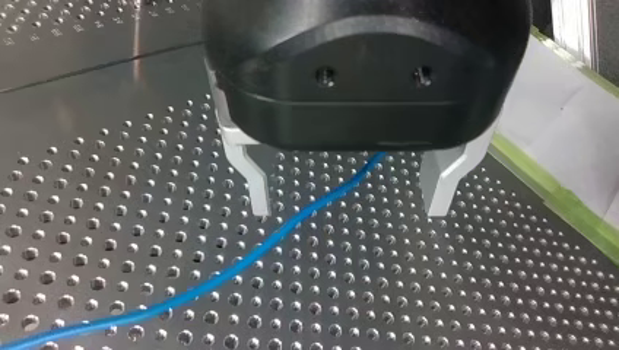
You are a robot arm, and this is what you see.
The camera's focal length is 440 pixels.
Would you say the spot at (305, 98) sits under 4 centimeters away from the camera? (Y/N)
N.
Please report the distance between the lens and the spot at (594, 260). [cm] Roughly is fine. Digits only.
45
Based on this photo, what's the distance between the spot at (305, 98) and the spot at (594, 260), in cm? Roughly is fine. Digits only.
47
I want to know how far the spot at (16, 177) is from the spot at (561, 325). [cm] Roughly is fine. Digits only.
44
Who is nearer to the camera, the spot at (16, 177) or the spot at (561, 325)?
spot at (16, 177)
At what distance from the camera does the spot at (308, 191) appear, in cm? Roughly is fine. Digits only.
38
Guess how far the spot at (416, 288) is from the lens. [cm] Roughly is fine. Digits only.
36
